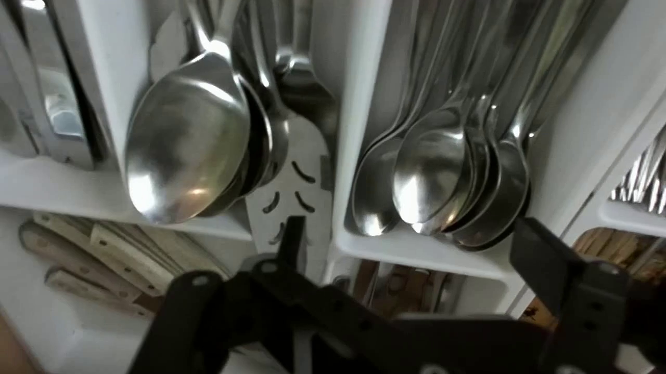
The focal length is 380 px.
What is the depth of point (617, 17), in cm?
16.3
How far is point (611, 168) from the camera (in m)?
0.176
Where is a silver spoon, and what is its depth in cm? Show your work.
Pixel: (188, 135)
Edge pixels: (135, 111), (248, 111)
Span in the image = 248 − 135 = 113 px
Physical span ≈ 5.6 cm
Distance = focal length × physical span / span in the image = 380 × 5.6 / 113 = 18.8 cm
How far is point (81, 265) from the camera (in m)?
0.293
